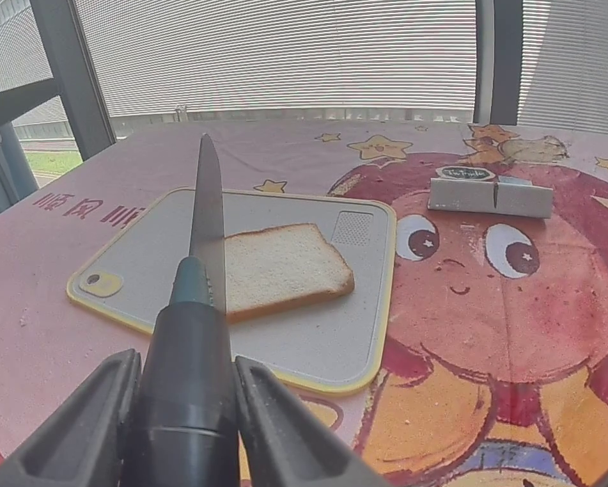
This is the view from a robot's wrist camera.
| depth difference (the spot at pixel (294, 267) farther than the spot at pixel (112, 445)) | 7.7 inches |
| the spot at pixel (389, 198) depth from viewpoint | 13.8 inches |
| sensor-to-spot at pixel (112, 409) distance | 2.3 inches |
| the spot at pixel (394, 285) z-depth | 10.1 inches |
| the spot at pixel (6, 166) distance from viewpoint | 50.3 inches |
